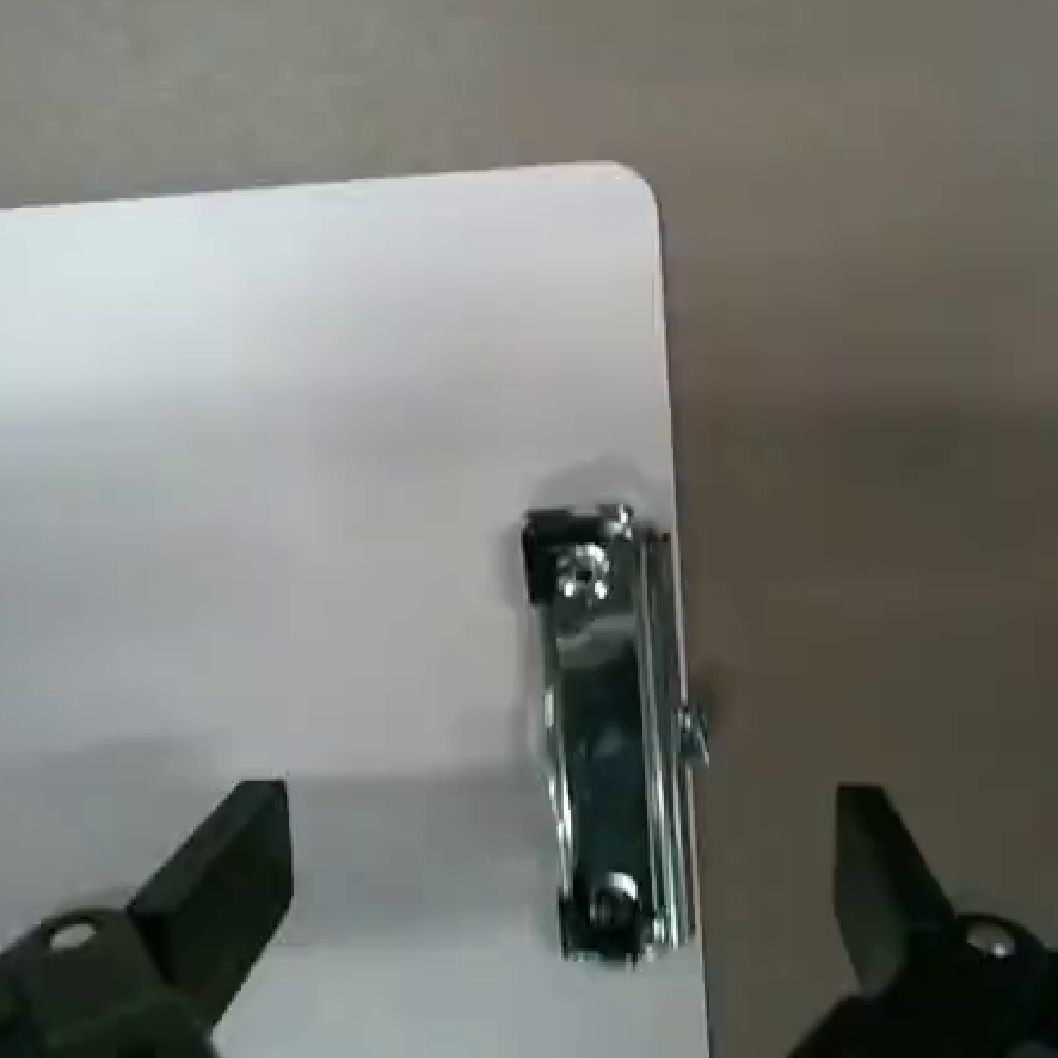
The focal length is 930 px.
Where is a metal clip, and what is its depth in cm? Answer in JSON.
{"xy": [626, 741], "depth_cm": 18.1}
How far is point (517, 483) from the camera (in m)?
0.177
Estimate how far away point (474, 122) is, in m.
0.162
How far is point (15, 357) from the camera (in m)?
0.170
